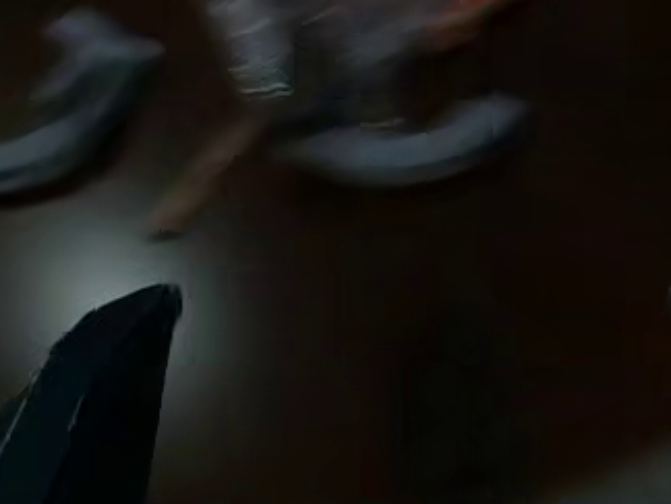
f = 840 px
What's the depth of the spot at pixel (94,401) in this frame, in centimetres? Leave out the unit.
8.2

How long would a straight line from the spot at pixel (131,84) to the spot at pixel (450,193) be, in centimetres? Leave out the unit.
10.6

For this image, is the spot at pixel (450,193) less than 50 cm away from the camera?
yep

